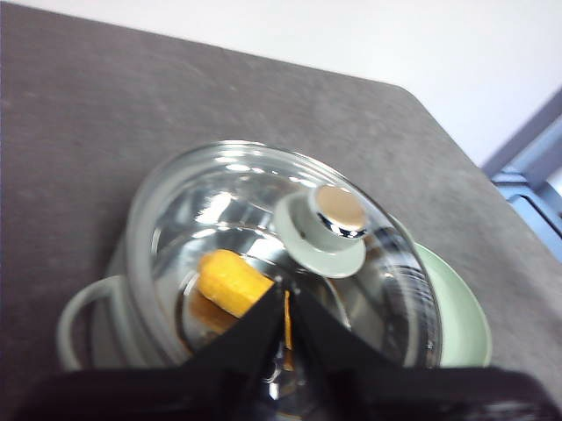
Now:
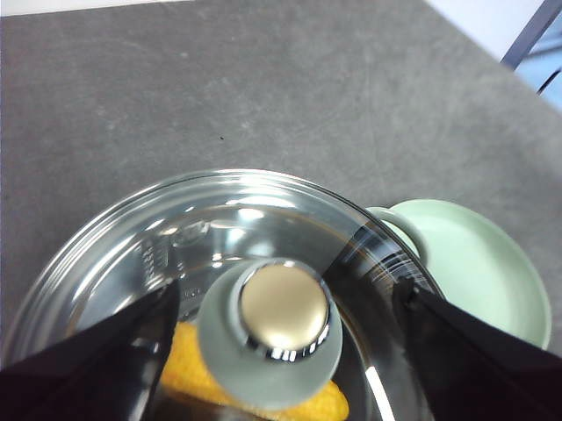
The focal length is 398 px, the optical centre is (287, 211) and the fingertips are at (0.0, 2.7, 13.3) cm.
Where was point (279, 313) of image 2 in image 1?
[337, 211]
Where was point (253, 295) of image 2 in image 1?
[323, 197]
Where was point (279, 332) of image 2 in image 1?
[335, 220]
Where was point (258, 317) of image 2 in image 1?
[324, 208]
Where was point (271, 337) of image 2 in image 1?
[331, 219]
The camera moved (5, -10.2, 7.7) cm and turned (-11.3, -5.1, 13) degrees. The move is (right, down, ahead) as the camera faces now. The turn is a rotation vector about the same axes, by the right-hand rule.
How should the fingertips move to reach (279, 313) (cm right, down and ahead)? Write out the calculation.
Same point in image 1: (337, 211)
Lens distortion: small
Corrected for the turn = (337, 211) rotated by (11.3, 5.1, -13) degrees = (364, 116)
Parallax in y = 116 - 313 = -197 px
Pixels from centre = 116 - 211 = -95 px
Depth = (focal length · move down - pixels from centre · move ahead) / parallax = (398 · (-10.2) - (-95) · 7.7) / (-197) = (-4059.6 - (-731.5)) / (-197) = -3328.1 / (-197) = 16.9 cm
Right of the camera = (x - centre x) · depth / focal length = (279 - 287) · 16.9 / 398 = -0.3 cm
Down from the camera = (y - centre y) · depth / focal length = (313 - 211) · 16.9 / 398 = 4.3 cm
Offset = (right, down, depth) - fingertips = (-0.3, 4.3, 16.9) - (0.0, 2.7, 13.3) = (-0.3, 1.6, 3.6) cm
Between the fingers? no
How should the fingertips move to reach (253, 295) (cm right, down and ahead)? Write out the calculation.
Same point in image 1: (323, 197)
Lens distortion: small
Corrected for the turn = (323, 197) rotated by (11.3, 5.1, -13) degrees = (347, 104)
Parallax in y = 104 - 295 = -191 px
Pixels from centre = 104 - 211 = -107 px
Depth = (focal length · move down - pixels from centre · move ahead) / parallax = (398 · (-10.2) - (-107) · 7.7) / (-191) = (-4059.6 - (-823.9)) / (-191) = -3235.7 / (-191) = 16.9 cm
Right of the camera = (x - centre x) · depth / focal length = (253 - 287) · 16.9 / 398 = -1.4 cm
Down from the camera = (y - centre y) · depth / focal length = (295 - 211) · 16.9 / 398 = 3.6 cm
Offset = (right, down, depth) - fingertips = (-1.4, 3.6, 16.9) - (0.0, 2.7, 13.3) = (-1.4, 0.9, 3.6) cm
Between the fingers? no
